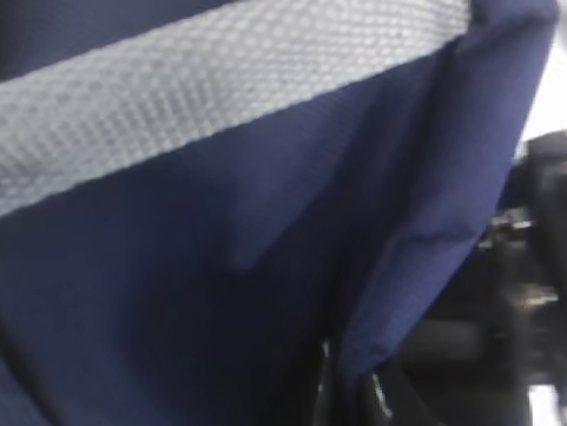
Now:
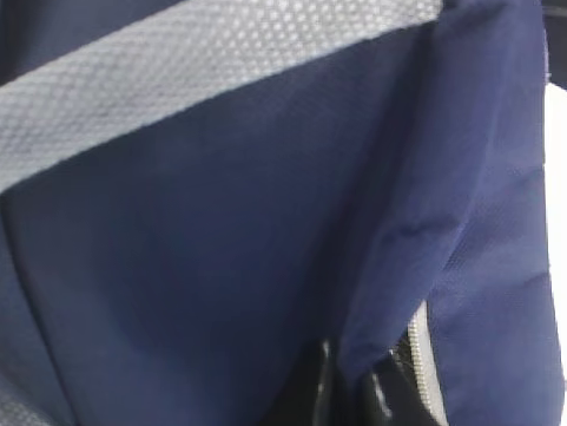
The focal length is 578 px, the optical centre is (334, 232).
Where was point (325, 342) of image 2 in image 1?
on the gripper
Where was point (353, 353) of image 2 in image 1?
on the gripper
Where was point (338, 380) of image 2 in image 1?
on the gripper
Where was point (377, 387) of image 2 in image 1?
on the gripper
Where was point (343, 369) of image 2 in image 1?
on the gripper
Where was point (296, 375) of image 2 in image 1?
on the gripper
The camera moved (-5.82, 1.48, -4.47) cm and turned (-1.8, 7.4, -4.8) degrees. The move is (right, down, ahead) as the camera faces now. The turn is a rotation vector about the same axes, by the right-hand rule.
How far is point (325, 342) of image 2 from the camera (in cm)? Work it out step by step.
Match in image 1: it moves with the camera, so can't triangulate
Depth by eye ≈ 11.5 cm
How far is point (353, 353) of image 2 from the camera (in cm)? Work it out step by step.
Match in image 1: it moves with the camera, so can't triangulate
Depth by eye ≈ 10.7 cm
